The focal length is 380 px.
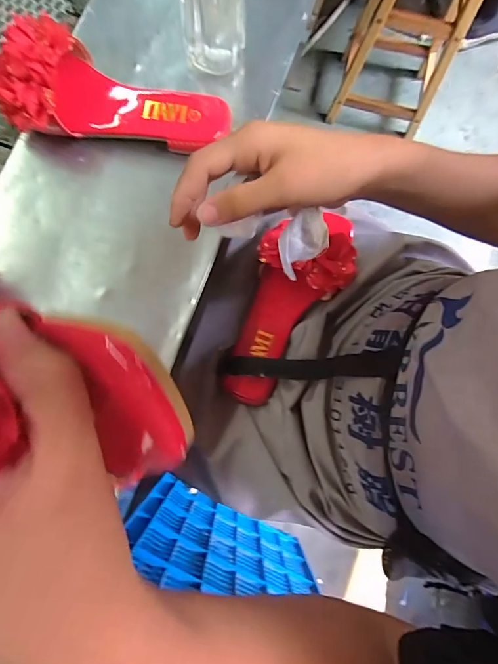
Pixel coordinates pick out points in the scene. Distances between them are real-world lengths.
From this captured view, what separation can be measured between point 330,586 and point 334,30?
1.82m

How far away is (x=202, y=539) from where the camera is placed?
0.76m

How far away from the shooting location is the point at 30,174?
387 millimetres

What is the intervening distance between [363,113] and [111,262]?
117.0 cm

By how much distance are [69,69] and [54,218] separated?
0.461ft

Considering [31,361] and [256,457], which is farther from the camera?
[256,457]

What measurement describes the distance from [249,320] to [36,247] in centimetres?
26.2

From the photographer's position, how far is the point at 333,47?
4.766 feet

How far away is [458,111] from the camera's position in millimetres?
1257

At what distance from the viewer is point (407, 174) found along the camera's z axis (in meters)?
0.29

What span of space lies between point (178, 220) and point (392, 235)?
0.31m

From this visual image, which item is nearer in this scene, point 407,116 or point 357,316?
point 357,316

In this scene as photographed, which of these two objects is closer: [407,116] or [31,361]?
[31,361]

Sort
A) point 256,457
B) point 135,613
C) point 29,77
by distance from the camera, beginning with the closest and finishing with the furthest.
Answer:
point 135,613 < point 29,77 < point 256,457

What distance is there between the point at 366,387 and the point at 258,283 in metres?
0.20

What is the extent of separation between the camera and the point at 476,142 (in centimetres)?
126.9

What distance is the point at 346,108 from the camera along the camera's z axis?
118.7cm

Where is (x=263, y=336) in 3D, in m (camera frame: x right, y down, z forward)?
(0.018, 0.006, 0.476)

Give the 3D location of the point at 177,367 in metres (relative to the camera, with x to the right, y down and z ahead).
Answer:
(-0.086, 0.042, 0.459)

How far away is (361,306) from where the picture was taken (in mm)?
455

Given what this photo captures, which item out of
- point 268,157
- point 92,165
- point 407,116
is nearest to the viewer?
point 268,157

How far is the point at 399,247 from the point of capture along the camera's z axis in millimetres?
470

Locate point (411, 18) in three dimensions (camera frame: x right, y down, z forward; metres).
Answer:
(0.397, -0.768, 0.912)
